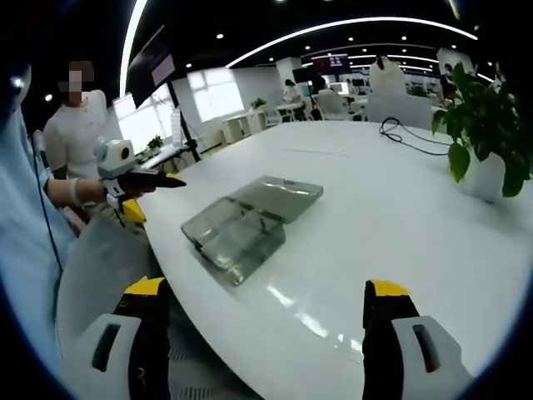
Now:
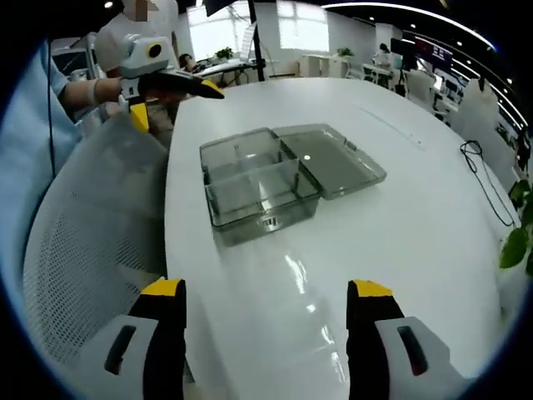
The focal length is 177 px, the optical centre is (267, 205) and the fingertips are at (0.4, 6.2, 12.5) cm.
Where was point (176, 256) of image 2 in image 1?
[196, 311]
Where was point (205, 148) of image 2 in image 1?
[185, 227]
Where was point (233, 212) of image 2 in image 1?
[226, 263]
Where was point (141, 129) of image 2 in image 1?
[136, 220]
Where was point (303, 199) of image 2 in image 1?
[270, 232]
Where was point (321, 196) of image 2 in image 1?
[283, 223]
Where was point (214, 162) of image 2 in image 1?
[197, 233]
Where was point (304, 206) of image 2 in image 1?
[273, 236]
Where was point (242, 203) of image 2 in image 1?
[230, 254]
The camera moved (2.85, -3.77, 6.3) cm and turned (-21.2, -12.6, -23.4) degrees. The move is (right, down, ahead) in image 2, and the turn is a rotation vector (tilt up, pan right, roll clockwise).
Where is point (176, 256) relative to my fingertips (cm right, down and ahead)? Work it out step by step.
Same point in image 1: (196, 311)
Lens distortion: too large to triangulate
Depth: about 18.9 cm
Right of the camera: about -11.1 cm
Down from the camera: about 6.2 cm
Offset = (right, down, depth) - fingertips = (-11.1, 6.2, 18.9) - (0.4, 6.2, 12.5) = (-11.5, 0.0, 6.4) cm
Would the fingertips close on that exact spot? no
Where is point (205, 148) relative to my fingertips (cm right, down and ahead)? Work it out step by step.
Same point in image 1: (185, 227)
Lens distortion: too large to triangulate
Depth: about 25.3 cm
Right of the camera: about -9.6 cm
Down from the camera: about -8.7 cm
Offset = (right, down, depth) - fingertips = (-9.6, -8.7, 25.3) - (0.4, 6.2, 12.5) = (-10.0, -14.9, 12.8) cm
Would the fingertips close on that exact spot? no
